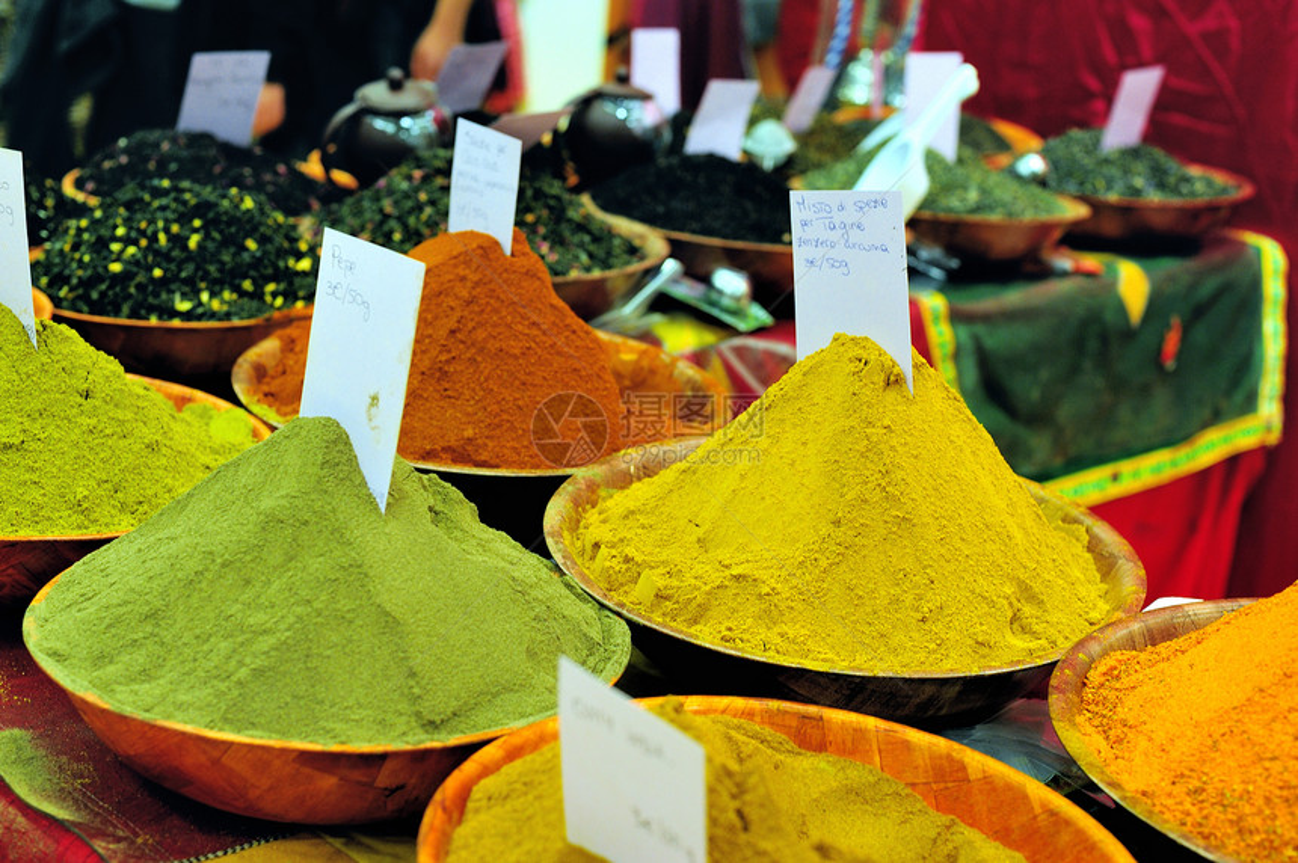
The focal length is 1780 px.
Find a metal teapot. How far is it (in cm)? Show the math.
Position in the image: (385, 127)
Endpoints: (322, 160), (436, 100)
Span in pixels = √((436 − 322)² + (160 − 100)²) = 129 px
Real span ≈ 11.7 cm
Distance = focal length × real span / span in pixels = 1780 × 11.7 / 129 = 161.4 cm
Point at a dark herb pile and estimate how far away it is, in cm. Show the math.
Position in the image: (535, 216)
Endpoints: (329, 207), (637, 246)
Span in pixels = √((637 − 329)² + (246 − 207)²) = 310 px
Real span ≈ 25.3 cm
Distance = focal length × real span / span in pixels = 1780 × 25.3 / 310 = 145.3 cm
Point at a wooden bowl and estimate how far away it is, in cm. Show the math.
Position in the image: (272, 764)
Endpoints: (32, 655), (612, 682)
Span in pixels = √((612 − 32)² + (682 − 655)²) = 581 px
Real span ≈ 28.6 cm
Distance = focal length × real span / span in pixels = 1780 × 28.6 / 581 = 87.6 cm
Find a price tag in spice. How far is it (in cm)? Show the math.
Position in the image: (362, 349)
Endpoints: (362, 240), (381, 509)
Span in pixels = √((381 − 362)² + (509 − 240)²) = 270 px
Real span ≈ 14.7 cm
Distance = focal length × real span / span in pixels = 1780 × 14.7 / 270 = 96.9 cm
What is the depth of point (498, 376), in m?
1.152
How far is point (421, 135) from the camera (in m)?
1.594
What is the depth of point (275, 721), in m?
0.879
